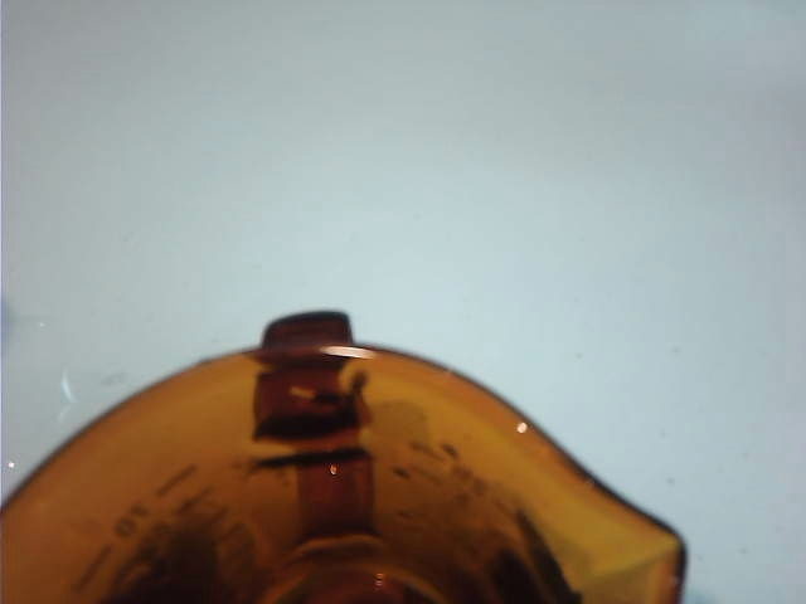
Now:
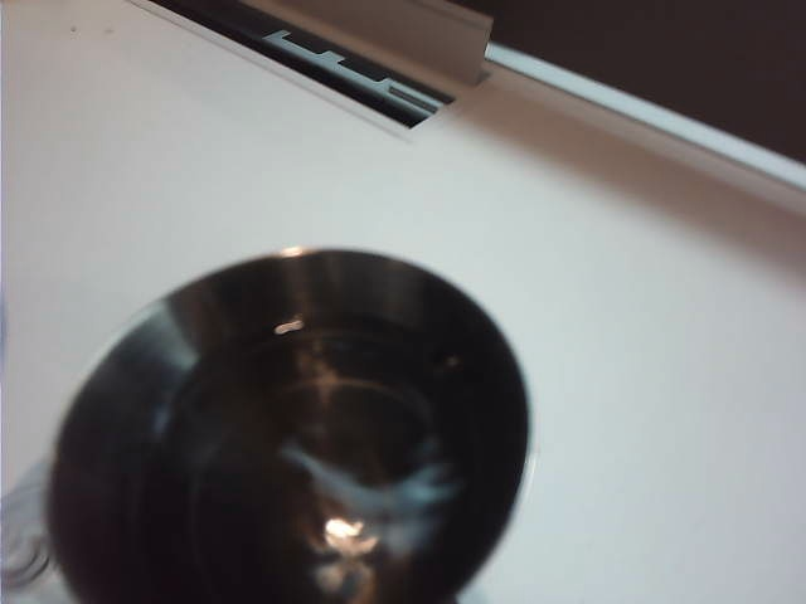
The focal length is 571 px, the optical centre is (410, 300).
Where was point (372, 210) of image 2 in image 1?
out of view
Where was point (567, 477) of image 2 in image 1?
[188, 58]
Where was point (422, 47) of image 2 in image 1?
out of view
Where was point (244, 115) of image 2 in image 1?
out of view
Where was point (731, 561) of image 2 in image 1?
[353, 74]
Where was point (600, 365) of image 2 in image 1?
out of view
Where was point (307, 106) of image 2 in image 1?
out of view
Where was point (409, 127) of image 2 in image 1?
out of view
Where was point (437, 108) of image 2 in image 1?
out of view
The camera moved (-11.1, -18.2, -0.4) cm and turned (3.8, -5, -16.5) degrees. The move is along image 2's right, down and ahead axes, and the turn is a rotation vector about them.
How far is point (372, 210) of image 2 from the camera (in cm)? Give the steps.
Match in image 1: out of view, so can't triangulate
Estimated depth ~ 36.7 cm
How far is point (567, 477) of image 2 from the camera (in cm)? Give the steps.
Match in image 1: (188, 58)
Lens distortion: small
Without the rotation = (188, 58) rotated by (-3.8, 5, 16.5) degrees = (316, 63)
Disparity in y = 63 - 477 = -414 px
Pixels from centre = 63 - 300 = -237 px
Depth = (focal length * move down - pixels from centre * move ahead) / disparity = (571 * (-18.2) - (-237) * (-0.4)) / (-414) = (-10392.2 - 94.8) / (-414) = -10487 / (-414) = 25.3 cm
